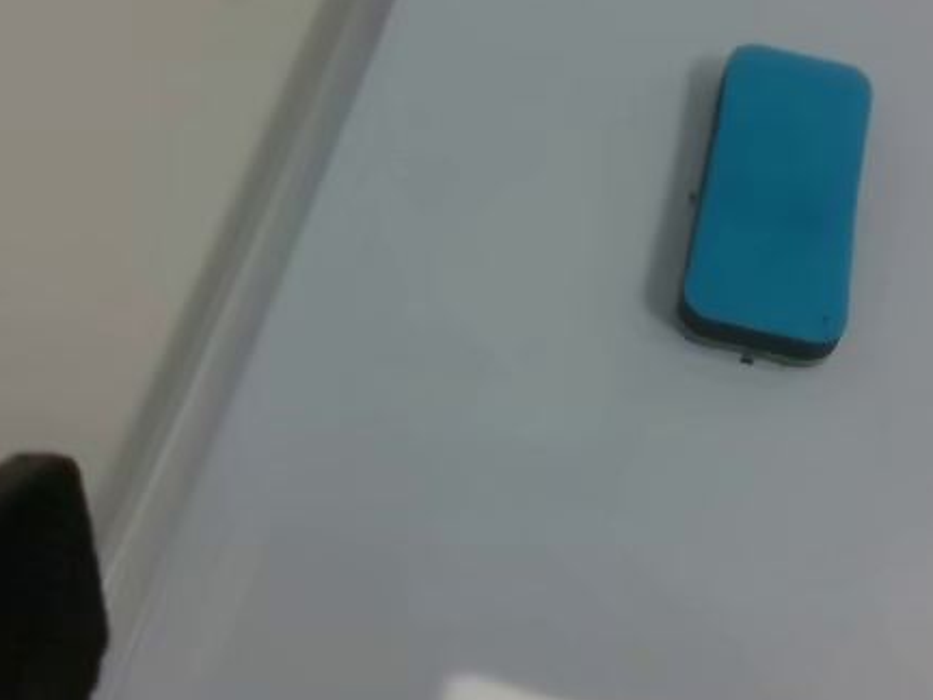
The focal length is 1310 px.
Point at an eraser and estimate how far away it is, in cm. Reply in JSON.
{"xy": [778, 202], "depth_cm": 39.4}
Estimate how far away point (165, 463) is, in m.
0.36
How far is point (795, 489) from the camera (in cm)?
37.3
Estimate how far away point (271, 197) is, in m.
0.42
